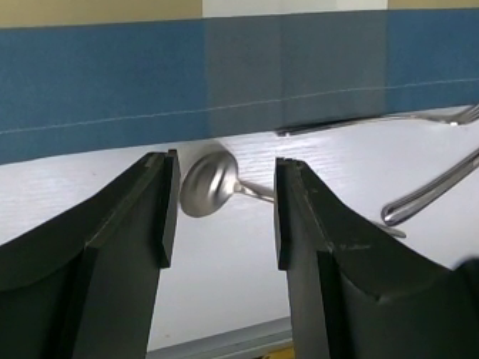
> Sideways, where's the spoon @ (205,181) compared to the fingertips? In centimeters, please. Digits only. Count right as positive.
-2
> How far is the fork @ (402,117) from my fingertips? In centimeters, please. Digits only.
30
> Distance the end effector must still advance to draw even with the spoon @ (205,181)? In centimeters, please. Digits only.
11
